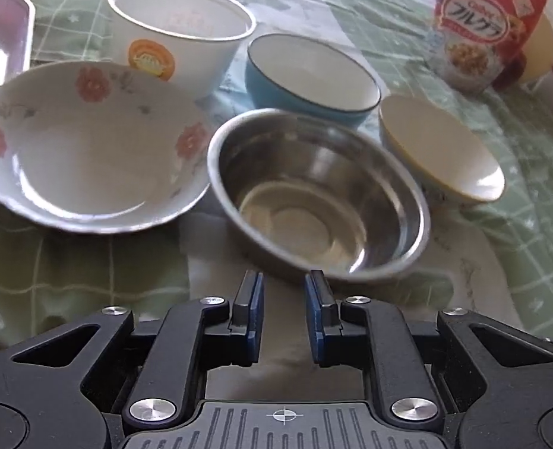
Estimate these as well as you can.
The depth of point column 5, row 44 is 36.7 centimetres.
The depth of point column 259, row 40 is 42.3 centimetres.
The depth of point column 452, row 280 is 34.2 centimetres.
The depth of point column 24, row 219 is 25.6 centimetres.
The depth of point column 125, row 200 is 30.6 centimetres.
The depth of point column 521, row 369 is 6.8 centimetres.
